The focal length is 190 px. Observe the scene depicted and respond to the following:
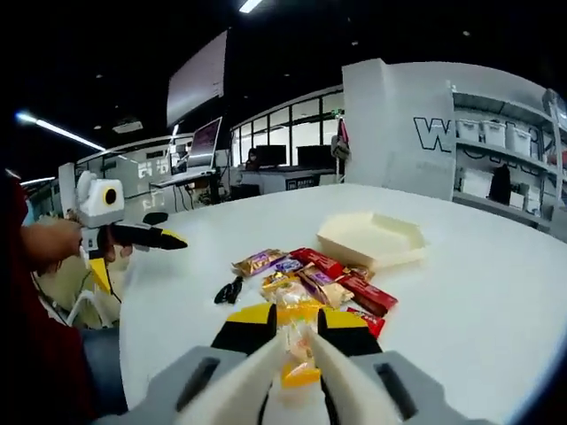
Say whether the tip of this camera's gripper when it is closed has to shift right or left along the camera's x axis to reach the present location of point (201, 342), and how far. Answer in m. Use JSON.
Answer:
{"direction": "left", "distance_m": 0.105}

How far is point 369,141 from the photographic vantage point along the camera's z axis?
224.9 centimetres

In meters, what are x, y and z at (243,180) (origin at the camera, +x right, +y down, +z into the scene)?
(-0.867, -0.703, 3.006)

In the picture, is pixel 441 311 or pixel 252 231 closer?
pixel 441 311

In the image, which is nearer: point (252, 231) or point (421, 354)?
point (421, 354)

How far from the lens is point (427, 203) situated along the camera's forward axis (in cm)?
67.9

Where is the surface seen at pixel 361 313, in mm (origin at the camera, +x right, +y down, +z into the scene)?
(70, 97, 171)

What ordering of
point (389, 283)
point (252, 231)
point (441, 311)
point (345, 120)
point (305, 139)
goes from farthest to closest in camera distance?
1. point (305, 139)
2. point (345, 120)
3. point (252, 231)
4. point (389, 283)
5. point (441, 311)

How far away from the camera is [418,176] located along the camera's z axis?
0.878 meters

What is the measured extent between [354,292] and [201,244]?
1.018 ft

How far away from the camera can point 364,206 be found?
0.617 metres

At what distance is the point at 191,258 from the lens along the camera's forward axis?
0.303 meters

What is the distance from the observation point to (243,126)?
5.236m

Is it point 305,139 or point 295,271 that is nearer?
point 295,271

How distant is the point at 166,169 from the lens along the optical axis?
483.0cm

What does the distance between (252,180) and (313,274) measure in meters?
2.758

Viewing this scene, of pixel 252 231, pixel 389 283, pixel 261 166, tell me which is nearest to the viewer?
pixel 389 283

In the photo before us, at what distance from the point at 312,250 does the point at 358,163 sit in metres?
2.497

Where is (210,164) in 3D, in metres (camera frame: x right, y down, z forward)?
(-0.356, -0.244, 0.706)

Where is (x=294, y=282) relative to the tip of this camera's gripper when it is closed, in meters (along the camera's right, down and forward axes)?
(-0.012, 0.019, 0.092)

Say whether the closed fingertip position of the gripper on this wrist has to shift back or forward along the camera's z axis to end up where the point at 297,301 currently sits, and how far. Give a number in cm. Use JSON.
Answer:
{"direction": "forward", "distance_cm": 6.1}

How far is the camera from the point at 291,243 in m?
0.364

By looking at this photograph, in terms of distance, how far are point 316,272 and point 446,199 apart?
37.74 inches

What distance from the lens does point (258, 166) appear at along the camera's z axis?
298.9cm

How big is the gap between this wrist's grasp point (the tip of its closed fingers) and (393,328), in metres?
0.111

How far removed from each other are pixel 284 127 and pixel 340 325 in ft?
15.688

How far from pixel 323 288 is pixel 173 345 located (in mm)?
183
